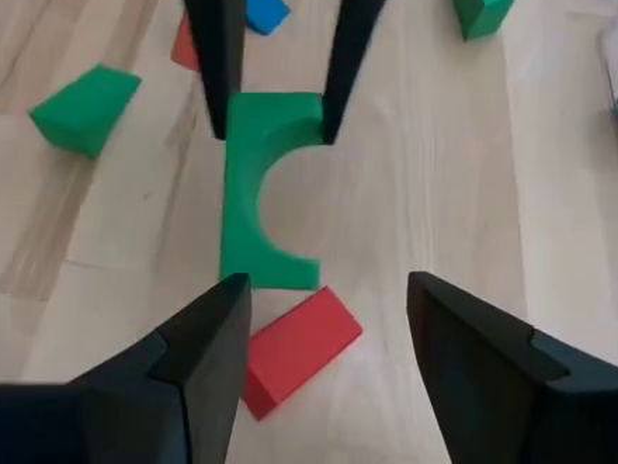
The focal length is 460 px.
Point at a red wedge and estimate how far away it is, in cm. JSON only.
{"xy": [299, 348], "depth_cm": 19.7}
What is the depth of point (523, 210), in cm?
24.8
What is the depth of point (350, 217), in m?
0.24
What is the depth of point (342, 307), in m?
0.21
